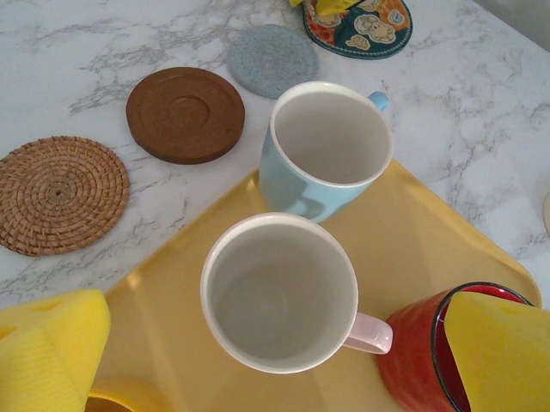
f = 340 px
If a cursor that belongs on the light blue mug located at (329, 142) sat on the red mug located at (418, 372) instead, which way would it be off, left or right?
[1] left
[2] right

2

If you guide a person sharing the camera's view toward the woven coaster located at (64, 184) by clock directions, with 12 straight ahead, is it closer to 3 o'clock or 9 o'clock?
[1] 9 o'clock
[2] 3 o'clock

1

To keep clear of the light blue mug located at (329, 142), should the operator jog the gripper to the right or left, as seen in the camera image?
[1] right
[2] left

2

Placing a thin print of this photo face down on a lightbox and looking down through the paper, which side would the pink handle appear on: left or right?
[1] left
[2] right

1

